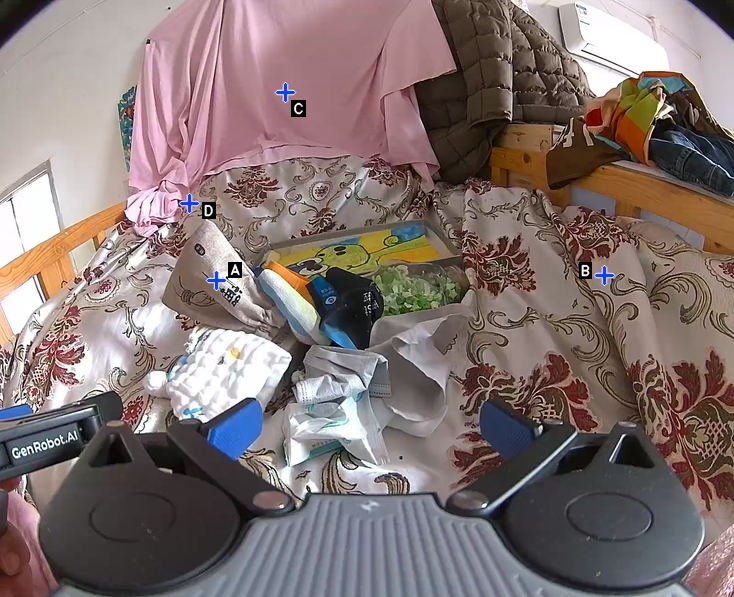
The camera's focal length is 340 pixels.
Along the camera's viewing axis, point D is 85.3 cm out.
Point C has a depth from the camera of 100.1 cm.
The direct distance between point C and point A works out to 105.0 cm.
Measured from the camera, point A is 31.5 cm away.
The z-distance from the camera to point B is 33.7 cm.
